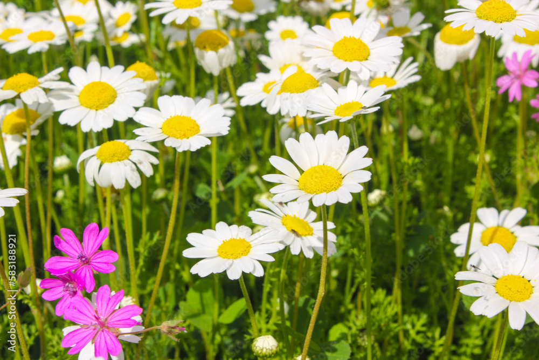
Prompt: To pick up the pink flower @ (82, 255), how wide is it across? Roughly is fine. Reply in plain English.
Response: roughly 23 mm

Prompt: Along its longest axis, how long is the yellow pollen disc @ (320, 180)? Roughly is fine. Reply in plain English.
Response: It's 14 mm long.

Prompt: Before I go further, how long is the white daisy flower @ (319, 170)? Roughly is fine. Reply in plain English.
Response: About 36 mm.

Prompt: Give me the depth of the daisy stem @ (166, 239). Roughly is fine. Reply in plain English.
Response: I'd say 256 mm.

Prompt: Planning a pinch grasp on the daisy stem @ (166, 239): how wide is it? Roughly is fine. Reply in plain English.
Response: That'd be about 2 mm.

